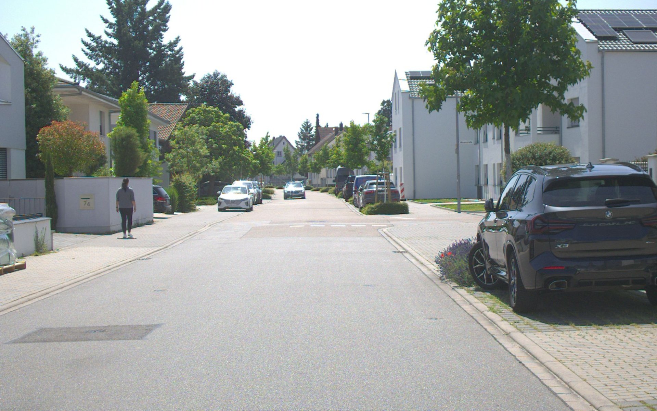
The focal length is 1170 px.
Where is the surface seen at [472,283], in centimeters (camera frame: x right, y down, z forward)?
(218, 122, 1745)

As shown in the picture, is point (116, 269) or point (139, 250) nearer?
point (116, 269)

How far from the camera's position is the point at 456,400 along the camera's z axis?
8.39 m

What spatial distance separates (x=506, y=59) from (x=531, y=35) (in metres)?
0.56

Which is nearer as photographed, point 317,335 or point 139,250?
point 317,335

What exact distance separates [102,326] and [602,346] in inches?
219

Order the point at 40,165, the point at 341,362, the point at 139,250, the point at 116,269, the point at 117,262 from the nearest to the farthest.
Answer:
1. the point at 341,362
2. the point at 116,269
3. the point at 117,262
4. the point at 139,250
5. the point at 40,165

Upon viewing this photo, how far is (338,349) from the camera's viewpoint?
11082 millimetres

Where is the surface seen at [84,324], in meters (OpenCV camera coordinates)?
(-2.77, 1.40, 13.44)

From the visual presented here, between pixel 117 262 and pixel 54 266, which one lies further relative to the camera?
pixel 117 262

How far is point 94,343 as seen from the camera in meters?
11.7

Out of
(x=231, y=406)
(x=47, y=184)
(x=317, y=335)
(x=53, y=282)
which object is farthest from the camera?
(x=47, y=184)

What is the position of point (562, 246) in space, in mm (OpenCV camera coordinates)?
(2551, 480, 12655)

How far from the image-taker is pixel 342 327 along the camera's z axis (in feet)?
41.7

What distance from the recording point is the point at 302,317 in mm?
13628

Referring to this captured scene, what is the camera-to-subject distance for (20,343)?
11.9m

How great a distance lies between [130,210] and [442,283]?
17765 millimetres

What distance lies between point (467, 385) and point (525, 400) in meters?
0.65

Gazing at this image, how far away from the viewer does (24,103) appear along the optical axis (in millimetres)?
41888

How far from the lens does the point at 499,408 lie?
26.8 feet

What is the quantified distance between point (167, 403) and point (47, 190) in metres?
30.3

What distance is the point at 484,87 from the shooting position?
59.7 feet

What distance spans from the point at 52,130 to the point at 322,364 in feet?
119
